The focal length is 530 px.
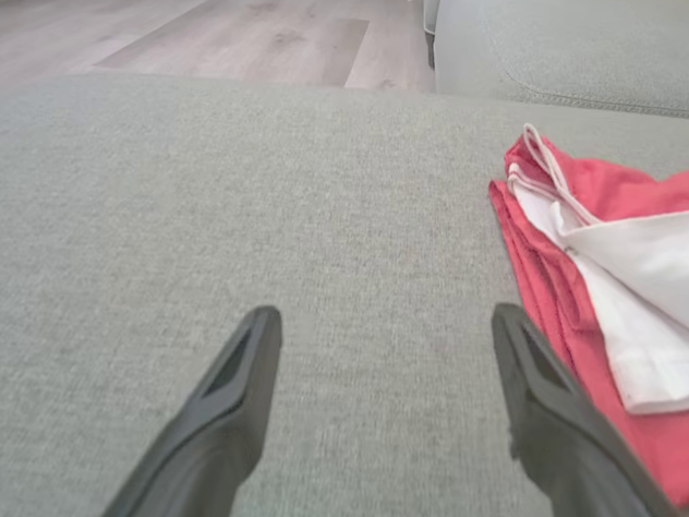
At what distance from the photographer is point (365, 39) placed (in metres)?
1.959

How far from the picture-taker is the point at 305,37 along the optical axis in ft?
6.338

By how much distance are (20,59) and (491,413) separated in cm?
183.0

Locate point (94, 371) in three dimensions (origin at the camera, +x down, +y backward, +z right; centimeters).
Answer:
(3.7, -17.7, -8.1)

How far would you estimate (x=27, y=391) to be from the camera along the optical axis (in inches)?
6.74

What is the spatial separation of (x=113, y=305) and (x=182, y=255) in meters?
0.034

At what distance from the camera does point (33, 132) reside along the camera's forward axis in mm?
328

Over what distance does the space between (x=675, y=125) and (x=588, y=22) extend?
442 millimetres

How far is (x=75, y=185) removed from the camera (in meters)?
0.270

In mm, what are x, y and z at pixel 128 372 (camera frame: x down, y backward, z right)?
(37, -177, -70)

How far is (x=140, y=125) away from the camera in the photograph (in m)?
0.335

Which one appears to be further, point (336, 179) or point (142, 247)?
point (336, 179)

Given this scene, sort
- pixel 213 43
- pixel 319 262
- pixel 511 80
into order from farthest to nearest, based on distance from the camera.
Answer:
pixel 213 43
pixel 511 80
pixel 319 262

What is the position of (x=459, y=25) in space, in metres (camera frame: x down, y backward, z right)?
(-0.444, -1.023, 0.220)

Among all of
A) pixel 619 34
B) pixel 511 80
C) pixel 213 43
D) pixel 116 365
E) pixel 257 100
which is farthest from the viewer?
pixel 213 43

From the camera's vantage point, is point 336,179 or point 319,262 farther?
point 336,179

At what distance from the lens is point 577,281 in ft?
0.607

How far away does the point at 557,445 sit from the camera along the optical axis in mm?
76

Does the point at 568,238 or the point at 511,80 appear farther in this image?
the point at 511,80

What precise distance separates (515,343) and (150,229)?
186mm

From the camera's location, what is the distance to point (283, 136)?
31.8cm

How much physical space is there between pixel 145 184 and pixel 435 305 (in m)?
0.158

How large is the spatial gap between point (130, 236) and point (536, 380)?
196 mm
